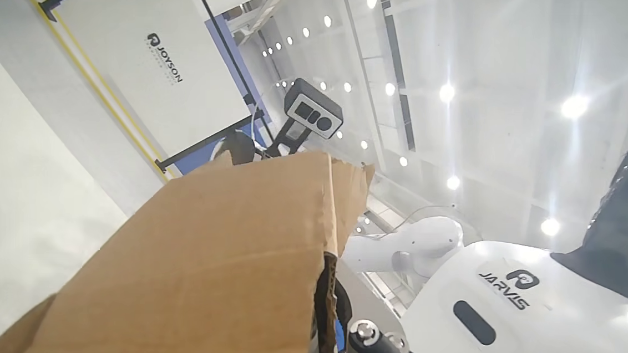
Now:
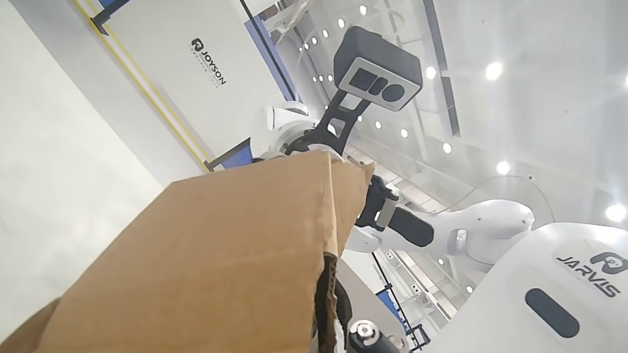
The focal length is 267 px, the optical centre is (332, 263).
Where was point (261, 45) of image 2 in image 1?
[221, 45]
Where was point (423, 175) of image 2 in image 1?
[381, 186]
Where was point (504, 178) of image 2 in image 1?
[454, 193]
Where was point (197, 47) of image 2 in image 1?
[153, 42]
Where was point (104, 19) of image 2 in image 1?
[53, 5]
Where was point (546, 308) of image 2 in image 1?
[470, 318]
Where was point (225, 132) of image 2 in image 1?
[180, 131]
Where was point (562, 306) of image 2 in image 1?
[482, 316]
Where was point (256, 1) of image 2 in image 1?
[218, 0]
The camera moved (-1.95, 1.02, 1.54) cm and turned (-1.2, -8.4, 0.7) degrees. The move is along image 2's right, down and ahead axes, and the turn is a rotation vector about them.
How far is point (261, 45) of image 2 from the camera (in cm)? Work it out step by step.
In image 1: (221, 45)
Lens distortion: too large to triangulate
Depth ≈ 234.5 cm
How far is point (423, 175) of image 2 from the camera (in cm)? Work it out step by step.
In image 1: (381, 186)
Lens distortion: small
Corrected for the turn = (381, 186) rotated by (1.2, 8.4, -0.7) degrees = (422, 176)
Disparity in x = 422 - 423 = -1 px, too small to triangulate
Depth ≈ 681.4 cm
